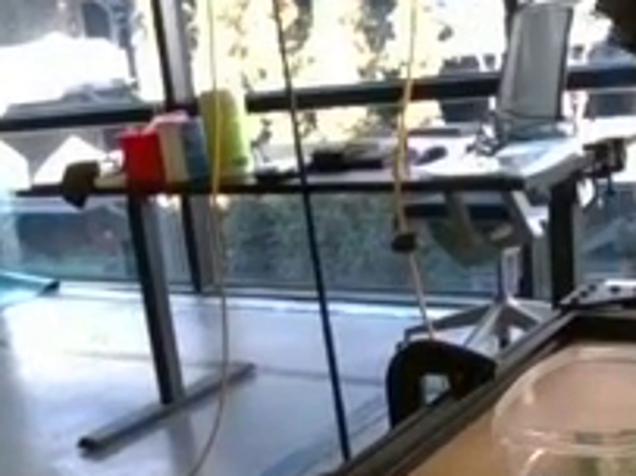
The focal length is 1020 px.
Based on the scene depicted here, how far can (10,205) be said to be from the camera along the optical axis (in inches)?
178.57

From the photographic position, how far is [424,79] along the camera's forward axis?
11.248 feet

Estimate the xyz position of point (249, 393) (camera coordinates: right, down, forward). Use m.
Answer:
(-0.215, 0.485, 3.121)

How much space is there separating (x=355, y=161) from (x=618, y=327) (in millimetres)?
1783

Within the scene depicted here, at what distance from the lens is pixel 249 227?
3.805 metres

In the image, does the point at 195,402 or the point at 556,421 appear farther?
the point at 195,402

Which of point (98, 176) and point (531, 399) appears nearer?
point (531, 399)

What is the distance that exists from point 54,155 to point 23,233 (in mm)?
416

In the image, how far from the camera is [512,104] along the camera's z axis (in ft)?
9.486

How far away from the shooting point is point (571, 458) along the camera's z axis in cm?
54.1

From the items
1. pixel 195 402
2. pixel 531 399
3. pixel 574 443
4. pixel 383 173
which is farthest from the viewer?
pixel 195 402

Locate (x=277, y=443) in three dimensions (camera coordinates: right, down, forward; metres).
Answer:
(-0.111, 0.559, 2.712)

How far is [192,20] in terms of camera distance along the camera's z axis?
385.4cm

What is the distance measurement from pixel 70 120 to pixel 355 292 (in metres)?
1.473

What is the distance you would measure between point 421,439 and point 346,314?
3.041 metres

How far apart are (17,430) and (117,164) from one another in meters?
0.981

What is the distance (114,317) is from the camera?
414.7cm

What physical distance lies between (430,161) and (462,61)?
1.009 metres

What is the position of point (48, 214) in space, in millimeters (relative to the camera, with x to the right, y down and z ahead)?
(-1169, -92, 4441)

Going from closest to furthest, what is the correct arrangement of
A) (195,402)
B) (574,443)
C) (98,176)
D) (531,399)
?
(574,443) → (531,399) → (98,176) → (195,402)

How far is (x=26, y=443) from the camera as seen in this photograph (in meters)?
2.904

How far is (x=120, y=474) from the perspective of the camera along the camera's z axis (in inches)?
103.50

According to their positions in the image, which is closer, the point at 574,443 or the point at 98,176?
the point at 574,443
